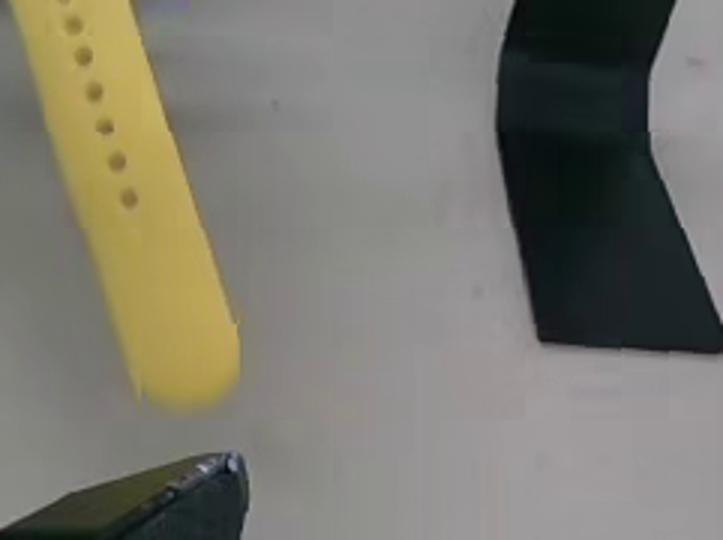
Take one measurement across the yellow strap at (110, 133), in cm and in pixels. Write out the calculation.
Real span ~ 1.9 cm
Opposite edges: (54, 150), (163, 118)
Apparent span = sqrt((163 - 54)**2 + (150 - 118)**2) = 114 px
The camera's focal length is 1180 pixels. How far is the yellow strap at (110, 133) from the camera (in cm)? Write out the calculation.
Distance from the camera = focal length * real span / apparent span = 1180 * 1.9 / 114 = 19.7 cm
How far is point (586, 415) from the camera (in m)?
0.284
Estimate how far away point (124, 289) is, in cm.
20.2
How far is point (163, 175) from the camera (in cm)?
20.3
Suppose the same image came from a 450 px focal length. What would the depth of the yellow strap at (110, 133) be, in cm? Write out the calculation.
Distance from the camera = focal length * real span / apparent span = 450 * 1.9 / 114 = 7.5 cm
